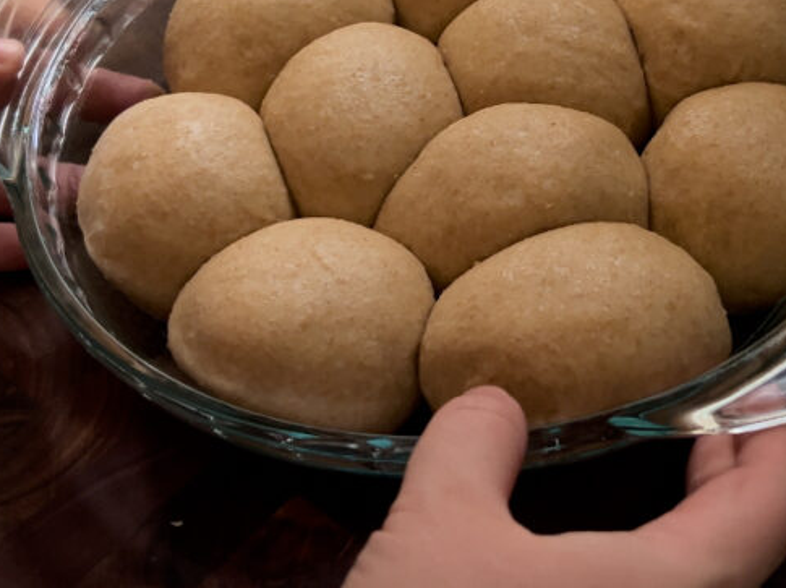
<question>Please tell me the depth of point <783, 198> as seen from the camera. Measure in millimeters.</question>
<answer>Around 501 mm.</answer>
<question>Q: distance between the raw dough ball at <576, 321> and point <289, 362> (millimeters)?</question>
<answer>Around 75 mm.</answer>
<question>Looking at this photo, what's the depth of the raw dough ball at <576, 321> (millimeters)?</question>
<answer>Around 471 mm.</answer>
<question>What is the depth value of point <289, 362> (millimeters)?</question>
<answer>Around 475 mm.</answer>
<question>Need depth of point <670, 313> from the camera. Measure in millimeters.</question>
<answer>Around 479 mm.</answer>
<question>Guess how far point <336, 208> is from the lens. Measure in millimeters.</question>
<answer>Around 519 mm.</answer>
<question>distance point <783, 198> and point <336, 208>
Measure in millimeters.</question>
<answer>Around 126 mm.</answer>
